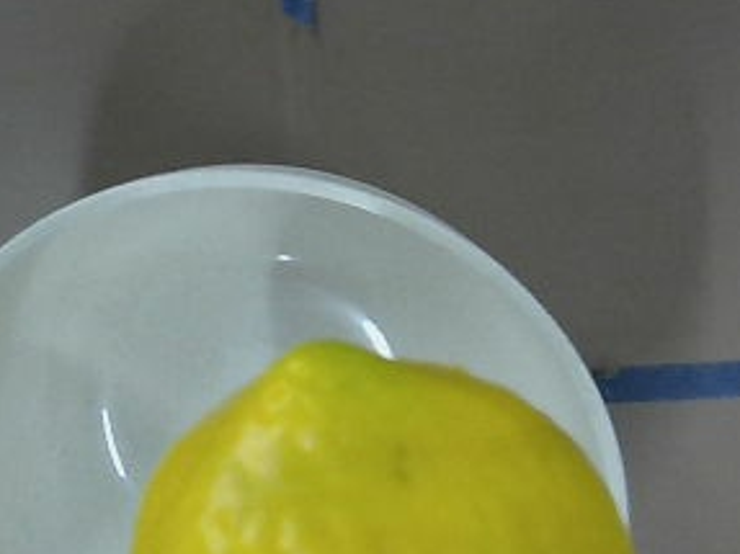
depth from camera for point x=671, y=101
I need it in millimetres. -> 286 mm.
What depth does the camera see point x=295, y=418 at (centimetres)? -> Around 14.2 cm.
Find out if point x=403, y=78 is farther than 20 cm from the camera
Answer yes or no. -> Yes.
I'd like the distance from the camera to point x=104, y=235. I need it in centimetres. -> I'd estimate 25.9 cm.
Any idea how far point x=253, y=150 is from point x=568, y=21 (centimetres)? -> My estimate is 8.1 cm.
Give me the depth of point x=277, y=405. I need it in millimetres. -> Estimated at 144 mm.
